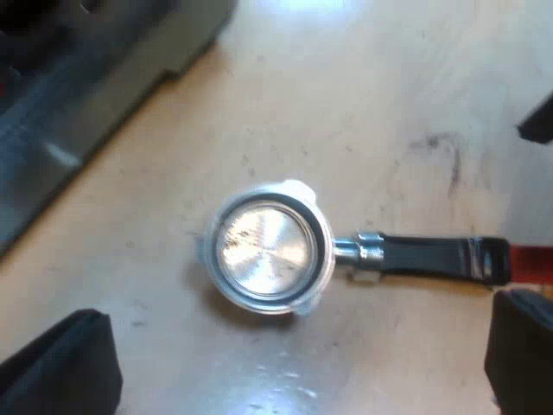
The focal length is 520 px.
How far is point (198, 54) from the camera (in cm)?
32.4
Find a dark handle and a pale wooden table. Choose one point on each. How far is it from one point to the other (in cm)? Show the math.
Dark handle: pixel (428, 257), depth ≈ 27.5 cm
Pale wooden table: pixel (346, 104), depth ≈ 34.0 cm
Offset in the image plane ≈ 10.1 cm
Depth offset = 34.0 - 27.5 = 6.5 cm
Straight-line distance = sqrt(offset in the image plane^2 + depth offset^2) = sqrt(10.1^2 + 6.5^2) = 12.0 cm
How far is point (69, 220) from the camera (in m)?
0.273
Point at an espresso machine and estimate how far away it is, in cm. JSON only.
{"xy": [78, 94], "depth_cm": 24.9}
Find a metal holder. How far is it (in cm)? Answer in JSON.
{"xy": [272, 249], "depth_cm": 26.6}
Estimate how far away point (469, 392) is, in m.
0.267
